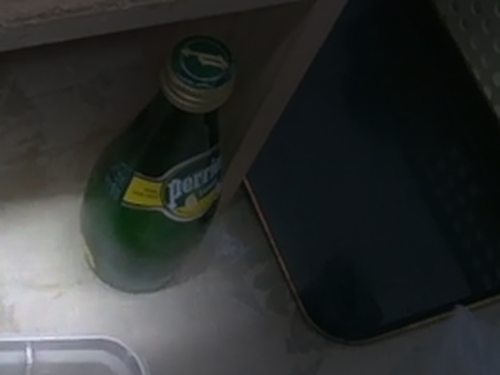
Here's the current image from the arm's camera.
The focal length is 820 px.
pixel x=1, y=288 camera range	17.7 in.
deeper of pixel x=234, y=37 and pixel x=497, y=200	Pixel x=497, y=200.
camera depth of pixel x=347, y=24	23.6 in.
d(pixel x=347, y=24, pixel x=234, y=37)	8.6 in.
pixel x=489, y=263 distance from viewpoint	21.3 in.
